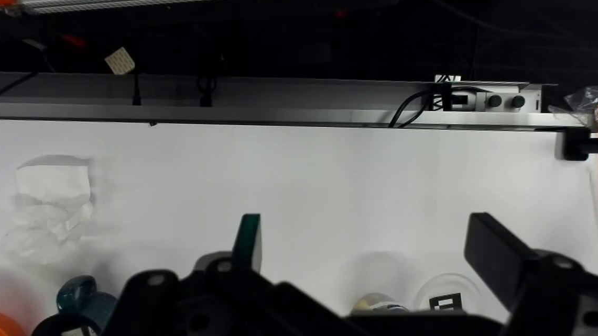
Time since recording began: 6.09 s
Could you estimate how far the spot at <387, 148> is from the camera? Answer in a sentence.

The photo places the spot at <387, 148> at a depth of 61.8 centimeters.

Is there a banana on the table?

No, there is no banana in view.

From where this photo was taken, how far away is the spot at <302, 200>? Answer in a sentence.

In this image, the depth of the spot at <302, 200> is roughly 61.6 centimeters.

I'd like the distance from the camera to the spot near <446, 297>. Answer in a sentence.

The spot near <446, 297> lies at roughly 64.1 centimeters from the camera.

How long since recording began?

6.09 s

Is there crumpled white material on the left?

Yes, a crumpled white tissue-like item lies on the left.

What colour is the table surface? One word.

White

